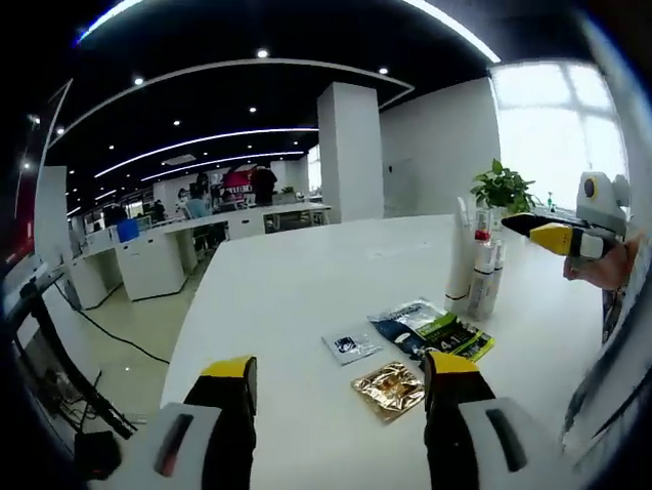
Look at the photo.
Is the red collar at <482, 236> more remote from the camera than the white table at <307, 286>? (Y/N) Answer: N
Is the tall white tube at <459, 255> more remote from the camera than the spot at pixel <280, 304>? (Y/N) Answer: N
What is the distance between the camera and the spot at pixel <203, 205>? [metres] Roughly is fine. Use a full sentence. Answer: Measured from the camera, the spot at pixel <203, 205> is 3.10 metres away.
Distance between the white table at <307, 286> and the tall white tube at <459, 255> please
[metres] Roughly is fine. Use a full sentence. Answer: The distance from the white table at <307, 286> to the tall white tube at <459, 255> is 0.29 metres.
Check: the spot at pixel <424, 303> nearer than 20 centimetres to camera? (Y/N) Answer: N
